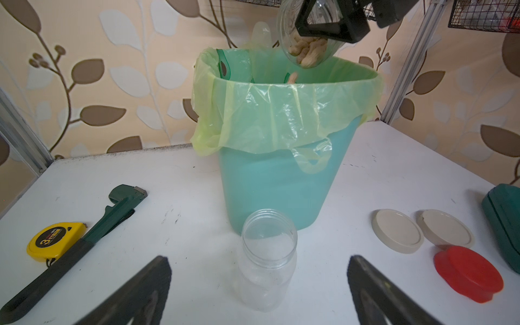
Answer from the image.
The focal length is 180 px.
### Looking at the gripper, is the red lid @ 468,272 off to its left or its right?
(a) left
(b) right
(b)

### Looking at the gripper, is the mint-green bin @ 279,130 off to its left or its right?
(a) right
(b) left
(a)

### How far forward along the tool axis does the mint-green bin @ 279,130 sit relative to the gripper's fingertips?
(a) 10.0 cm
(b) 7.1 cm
(a)

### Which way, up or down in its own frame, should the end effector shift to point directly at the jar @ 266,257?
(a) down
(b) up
(a)

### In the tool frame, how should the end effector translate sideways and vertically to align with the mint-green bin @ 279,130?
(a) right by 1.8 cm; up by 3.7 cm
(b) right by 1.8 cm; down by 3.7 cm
(a)

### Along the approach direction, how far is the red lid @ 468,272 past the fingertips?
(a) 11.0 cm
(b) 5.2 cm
(a)

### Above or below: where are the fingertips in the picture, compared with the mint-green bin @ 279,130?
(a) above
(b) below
(b)

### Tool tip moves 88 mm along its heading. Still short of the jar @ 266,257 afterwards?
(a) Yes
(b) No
(b)

